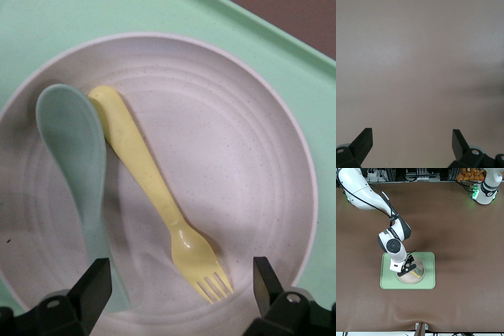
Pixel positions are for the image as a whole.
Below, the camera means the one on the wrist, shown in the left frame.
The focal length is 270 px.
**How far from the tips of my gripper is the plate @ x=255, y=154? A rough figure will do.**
8 centimeters

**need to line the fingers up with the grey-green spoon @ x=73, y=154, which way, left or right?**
left

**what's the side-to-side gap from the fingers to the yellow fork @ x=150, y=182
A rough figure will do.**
left: 2 centimeters

